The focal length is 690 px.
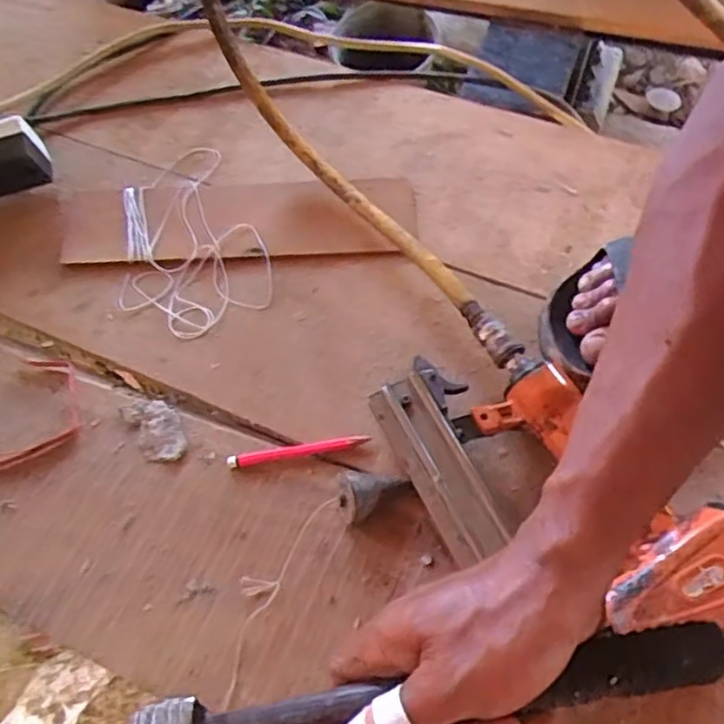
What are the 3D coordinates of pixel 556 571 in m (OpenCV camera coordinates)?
(0.086, 0.092, 0.306)

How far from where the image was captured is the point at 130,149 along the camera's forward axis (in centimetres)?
66.7

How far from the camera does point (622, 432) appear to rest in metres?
0.301

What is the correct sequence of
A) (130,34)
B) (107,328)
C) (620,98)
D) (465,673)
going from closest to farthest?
1. (465,673)
2. (107,328)
3. (130,34)
4. (620,98)

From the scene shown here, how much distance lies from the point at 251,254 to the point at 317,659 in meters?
0.326

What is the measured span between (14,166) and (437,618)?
1.736 feet

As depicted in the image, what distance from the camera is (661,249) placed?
305mm

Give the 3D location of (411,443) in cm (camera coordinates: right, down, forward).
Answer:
(3.3, 5.5, 47.0)

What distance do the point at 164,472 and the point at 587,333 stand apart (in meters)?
0.324

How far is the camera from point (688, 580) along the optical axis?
398 mm

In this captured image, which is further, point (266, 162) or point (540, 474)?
point (266, 162)

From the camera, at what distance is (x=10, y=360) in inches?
22.01

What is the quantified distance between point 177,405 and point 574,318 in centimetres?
30.7

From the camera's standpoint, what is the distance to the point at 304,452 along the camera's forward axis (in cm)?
50.2

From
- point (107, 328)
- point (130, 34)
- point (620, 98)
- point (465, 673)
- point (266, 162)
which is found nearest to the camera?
point (465, 673)

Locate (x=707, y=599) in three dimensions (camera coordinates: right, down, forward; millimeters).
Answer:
(195, 134, 392)

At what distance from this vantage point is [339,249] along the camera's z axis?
0.586 m

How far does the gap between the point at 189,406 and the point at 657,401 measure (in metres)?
0.347

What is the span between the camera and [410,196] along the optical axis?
0.613 meters

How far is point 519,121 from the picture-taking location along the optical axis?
0.658 m

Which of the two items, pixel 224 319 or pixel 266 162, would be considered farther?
pixel 266 162

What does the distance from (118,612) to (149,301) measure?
245 millimetres

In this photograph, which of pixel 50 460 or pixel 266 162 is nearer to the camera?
pixel 50 460
